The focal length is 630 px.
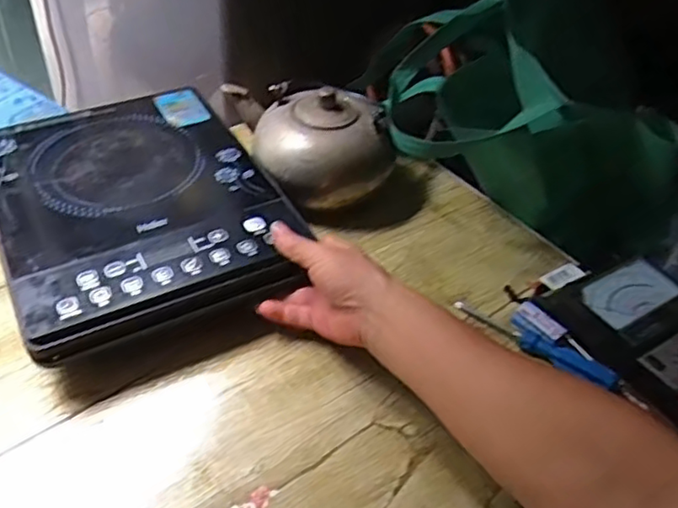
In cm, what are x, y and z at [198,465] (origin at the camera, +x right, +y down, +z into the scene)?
(-11.6, 17.5, 51.6)

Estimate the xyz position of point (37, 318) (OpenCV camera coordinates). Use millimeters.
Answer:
(-252, 54, 520)

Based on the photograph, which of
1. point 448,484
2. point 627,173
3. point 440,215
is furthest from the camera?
point 440,215

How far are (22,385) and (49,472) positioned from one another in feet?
0.302

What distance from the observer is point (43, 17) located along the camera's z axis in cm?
104.1

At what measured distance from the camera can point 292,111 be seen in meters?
0.720

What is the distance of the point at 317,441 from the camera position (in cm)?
53.2

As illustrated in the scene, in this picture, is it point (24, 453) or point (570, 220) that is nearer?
point (24, 453)

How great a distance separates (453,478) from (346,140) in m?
0.366

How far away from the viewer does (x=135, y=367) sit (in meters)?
0.566

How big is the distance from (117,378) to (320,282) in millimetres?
203

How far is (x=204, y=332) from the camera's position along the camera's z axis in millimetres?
583

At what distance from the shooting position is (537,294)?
0.671 m

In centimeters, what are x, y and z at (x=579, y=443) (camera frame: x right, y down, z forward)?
(14.1, 11.1, 37.3)

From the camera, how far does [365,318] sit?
51.2 cm

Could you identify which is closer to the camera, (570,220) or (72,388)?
(72,388)

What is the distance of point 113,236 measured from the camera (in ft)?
1.961

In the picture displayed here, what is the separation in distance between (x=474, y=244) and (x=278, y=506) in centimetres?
37.2

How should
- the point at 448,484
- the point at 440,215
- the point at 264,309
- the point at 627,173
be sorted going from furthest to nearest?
1. the point at 440,215
2. the point at 627,173
3. the point at 264,309
4. the point at 448,484

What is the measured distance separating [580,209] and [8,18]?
1.136m

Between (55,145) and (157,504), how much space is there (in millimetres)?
428

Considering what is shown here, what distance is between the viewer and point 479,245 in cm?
72.3
